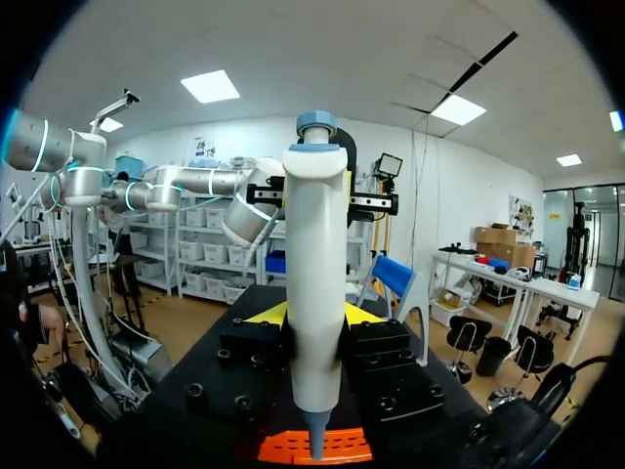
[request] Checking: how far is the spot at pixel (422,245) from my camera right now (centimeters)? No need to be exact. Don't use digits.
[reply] Two hundred seventy-eight centimetres
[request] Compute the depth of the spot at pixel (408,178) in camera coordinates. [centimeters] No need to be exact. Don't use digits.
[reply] Two hundred seventy-four centimetres
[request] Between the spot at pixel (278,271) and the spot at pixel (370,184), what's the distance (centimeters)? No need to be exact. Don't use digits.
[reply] One hundred thirty-nine centimetres
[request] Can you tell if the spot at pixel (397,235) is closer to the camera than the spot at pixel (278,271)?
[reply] Nope
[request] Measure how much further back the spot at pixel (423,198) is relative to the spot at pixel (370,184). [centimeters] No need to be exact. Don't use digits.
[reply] Fifty-five centimetres
